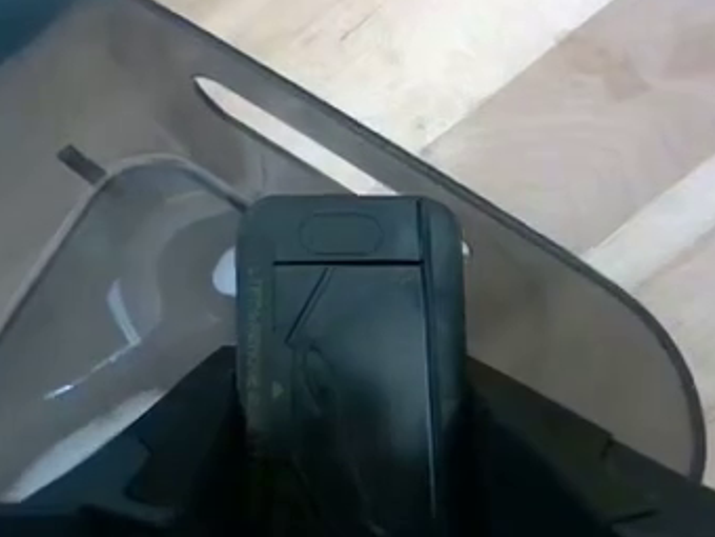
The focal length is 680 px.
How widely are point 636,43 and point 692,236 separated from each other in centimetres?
5.2

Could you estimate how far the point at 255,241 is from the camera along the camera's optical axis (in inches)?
3.73

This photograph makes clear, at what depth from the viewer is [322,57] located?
0.188 meters

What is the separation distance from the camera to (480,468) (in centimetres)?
8.7

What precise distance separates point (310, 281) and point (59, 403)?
0.118 metres

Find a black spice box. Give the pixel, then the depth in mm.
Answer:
[343, 386], 91 mm

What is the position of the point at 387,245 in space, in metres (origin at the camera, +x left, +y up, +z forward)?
(-0.004, 0.003, 0.096)

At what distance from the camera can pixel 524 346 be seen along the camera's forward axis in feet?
0.586

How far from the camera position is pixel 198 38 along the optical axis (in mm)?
189

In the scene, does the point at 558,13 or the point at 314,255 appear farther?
the point at 558,13

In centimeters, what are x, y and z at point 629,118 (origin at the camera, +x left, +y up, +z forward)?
(-6.9, 3.8, 18.6)

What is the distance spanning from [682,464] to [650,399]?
16 millimetres

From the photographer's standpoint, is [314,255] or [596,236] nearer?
[314,255]

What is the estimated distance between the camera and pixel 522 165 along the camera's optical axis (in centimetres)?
18.4

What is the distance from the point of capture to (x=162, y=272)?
0.182 meters

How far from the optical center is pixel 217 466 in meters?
0.075

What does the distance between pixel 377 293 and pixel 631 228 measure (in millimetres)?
111
